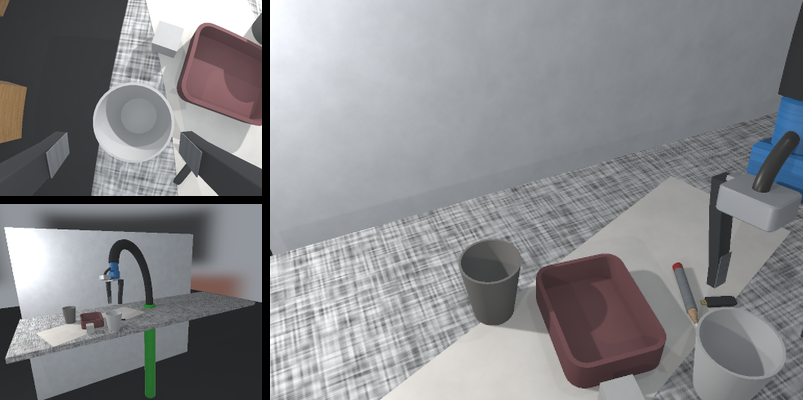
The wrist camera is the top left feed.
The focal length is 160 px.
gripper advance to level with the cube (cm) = 10.4
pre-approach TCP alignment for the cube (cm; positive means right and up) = 6.2, 10.8
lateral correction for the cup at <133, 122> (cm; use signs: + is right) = 1.5
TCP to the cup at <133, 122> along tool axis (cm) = 13.0
